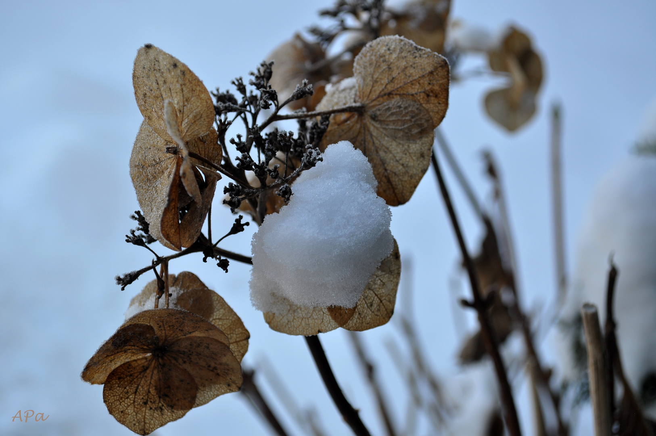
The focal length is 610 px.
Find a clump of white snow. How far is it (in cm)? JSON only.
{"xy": [322, 237], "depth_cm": 8.7}
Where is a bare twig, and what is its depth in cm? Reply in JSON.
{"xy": [557, 200], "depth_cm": 24.7}
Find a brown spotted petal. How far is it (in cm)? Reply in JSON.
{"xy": [391, 112], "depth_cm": 10.2}
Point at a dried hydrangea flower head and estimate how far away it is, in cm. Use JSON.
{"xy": [173, 148], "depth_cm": 8.4}
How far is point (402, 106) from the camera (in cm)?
10.2
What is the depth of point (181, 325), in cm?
8.9
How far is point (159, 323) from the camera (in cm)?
8.9
